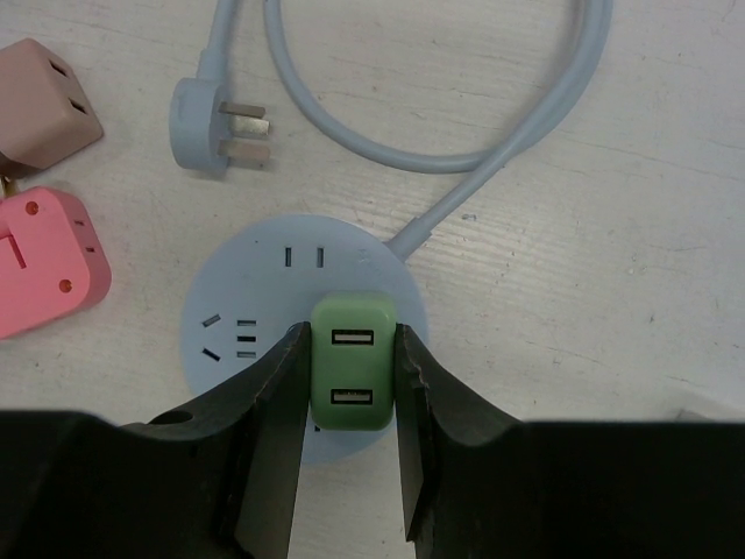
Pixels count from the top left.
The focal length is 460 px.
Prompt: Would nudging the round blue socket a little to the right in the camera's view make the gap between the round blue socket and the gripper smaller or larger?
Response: Smaller

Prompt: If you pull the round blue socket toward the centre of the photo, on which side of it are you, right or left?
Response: Right

